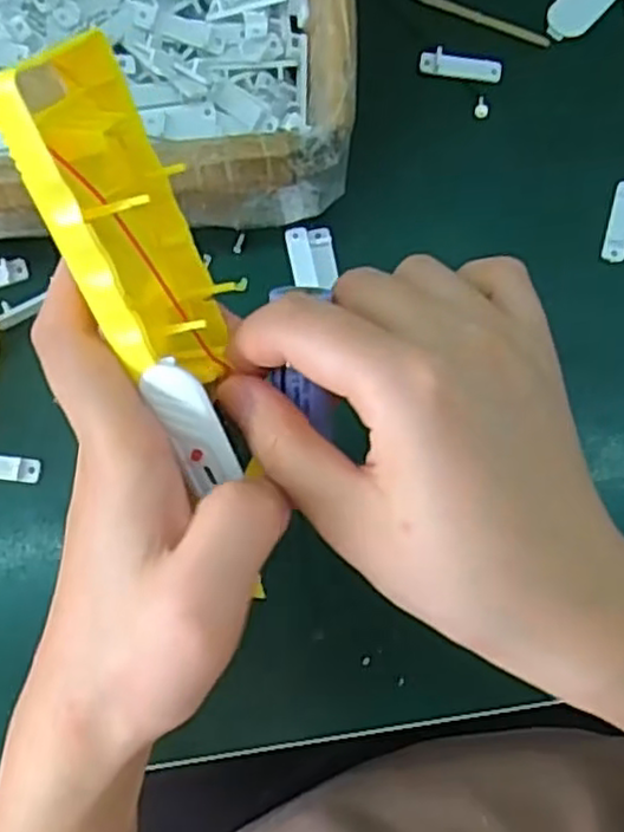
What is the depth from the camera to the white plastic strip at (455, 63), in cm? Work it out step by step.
Opposite edges: (419, 58), (502, 72)
True span across the view: about 3.8 cm
Apparent span = sqrt((502 - 419)^2 + (72 - 58)^2) = 84 px
Focal length: about 800 px
Depth = focal length * true span / apparent span = 800 * 3.8 / 84 = 36.2 cm
